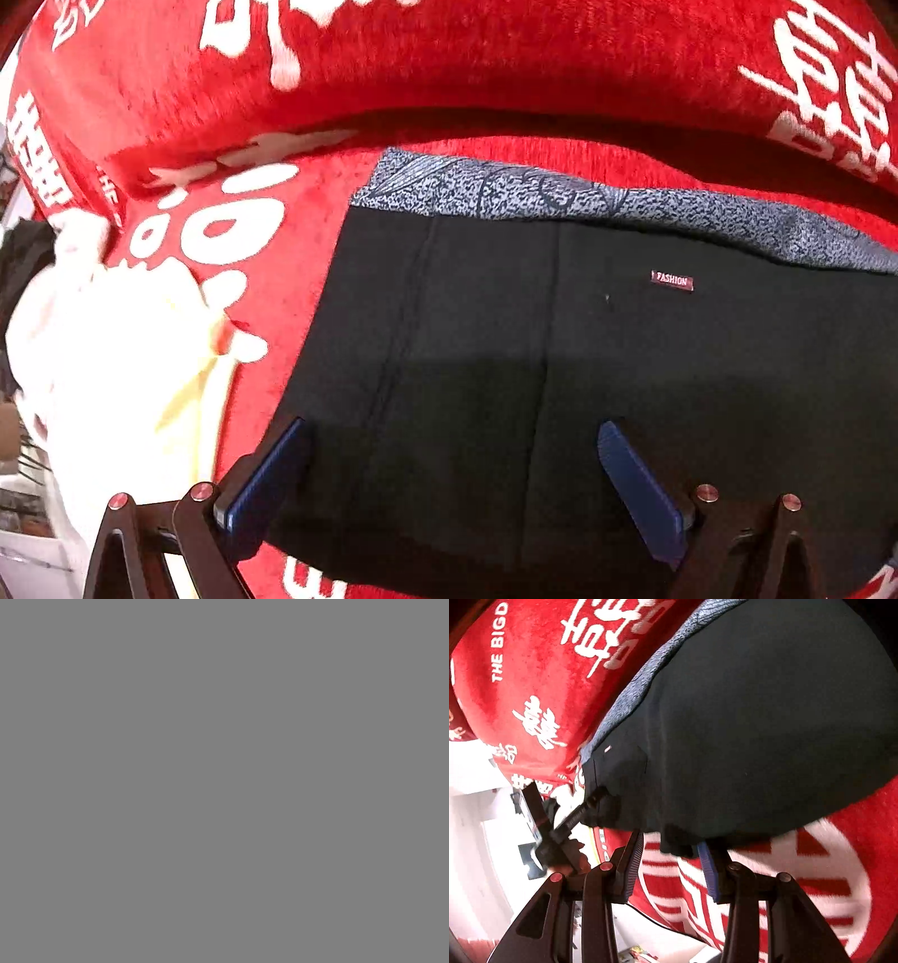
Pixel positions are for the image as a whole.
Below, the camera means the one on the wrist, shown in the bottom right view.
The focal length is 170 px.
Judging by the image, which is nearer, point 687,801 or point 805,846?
point 805,846

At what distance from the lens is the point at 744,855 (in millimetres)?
113

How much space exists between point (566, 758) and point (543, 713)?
247mm

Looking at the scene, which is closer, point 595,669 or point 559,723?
point 595,669

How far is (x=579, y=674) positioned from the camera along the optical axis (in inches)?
9.41

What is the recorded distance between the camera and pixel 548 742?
0.440m

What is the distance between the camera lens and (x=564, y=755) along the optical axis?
52.7 cm

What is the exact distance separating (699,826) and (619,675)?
296 mm

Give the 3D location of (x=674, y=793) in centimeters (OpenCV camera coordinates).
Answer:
(0.4, 0.3, 13.8)

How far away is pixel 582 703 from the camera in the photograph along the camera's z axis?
12.25 inches

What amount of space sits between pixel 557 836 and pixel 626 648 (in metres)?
0.298

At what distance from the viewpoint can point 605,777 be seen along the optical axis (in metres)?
0.254

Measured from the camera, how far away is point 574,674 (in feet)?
0.791

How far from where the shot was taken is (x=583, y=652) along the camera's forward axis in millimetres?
198

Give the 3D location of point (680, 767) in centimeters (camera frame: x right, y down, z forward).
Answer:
(0.9, -1.7, 13.2)

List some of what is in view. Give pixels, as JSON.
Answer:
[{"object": "pants", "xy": [772, 725]}]

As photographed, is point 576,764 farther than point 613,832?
Yes
